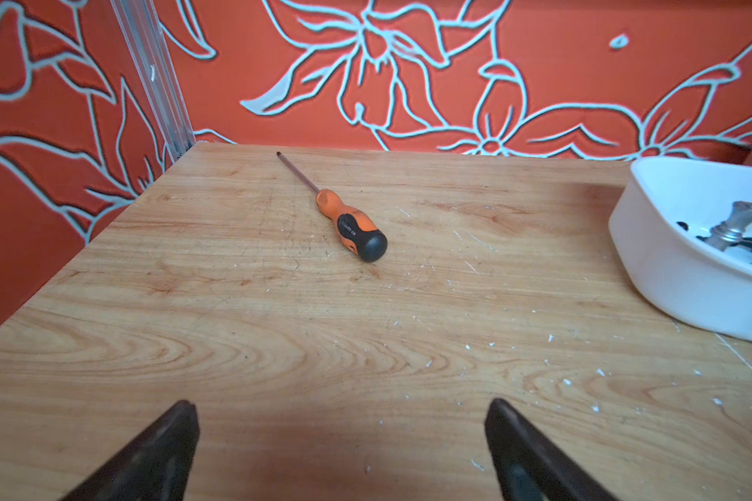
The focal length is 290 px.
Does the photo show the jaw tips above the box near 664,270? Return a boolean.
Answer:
False.
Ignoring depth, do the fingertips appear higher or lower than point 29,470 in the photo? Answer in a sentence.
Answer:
In the photo, the fingertips appear higher than point 29,470.
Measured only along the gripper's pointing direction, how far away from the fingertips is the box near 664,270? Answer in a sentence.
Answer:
I'd say 12.7 cm.
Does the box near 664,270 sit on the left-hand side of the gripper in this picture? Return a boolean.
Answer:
False
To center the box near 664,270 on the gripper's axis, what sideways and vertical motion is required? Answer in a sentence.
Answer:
Shift 24.4 cm to the right and 2.6 cm down.
